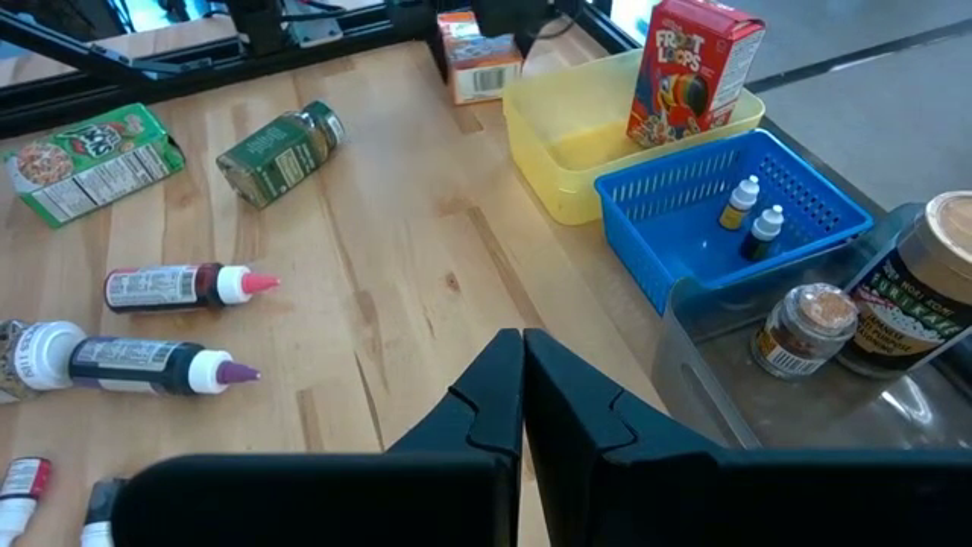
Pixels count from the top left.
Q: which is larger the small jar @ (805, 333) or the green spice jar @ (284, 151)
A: The green spice jar.
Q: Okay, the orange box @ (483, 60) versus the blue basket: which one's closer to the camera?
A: The blue basket.
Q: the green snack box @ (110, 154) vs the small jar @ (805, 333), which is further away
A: The green snack box.
